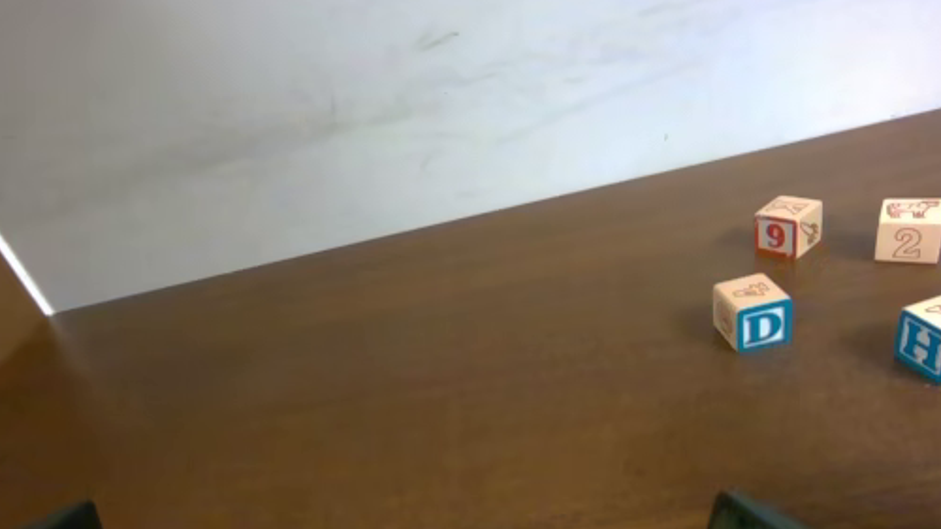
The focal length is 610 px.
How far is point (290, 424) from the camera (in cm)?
41.1
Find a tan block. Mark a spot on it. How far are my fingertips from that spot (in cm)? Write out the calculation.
Where the fingertips would meet: pixel (404, 528), depth ≈ 9.5 cm
Tan block: pixel (911, 215), depth ≈ 36.2 cm
Ahead = object depth - fingertip depth = 36.2 - 9.5 = 26.7 cm
Right of the fingertips ≈ 30.1 cm
Down from the fingertips ≈ -9.2 cm
Total distance = √(ahead² + right² + down²) = √(26.7² + 30.1² + (-9.2)²) = 41.3 cm
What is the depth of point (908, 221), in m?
0.361
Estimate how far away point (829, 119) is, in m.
0.546
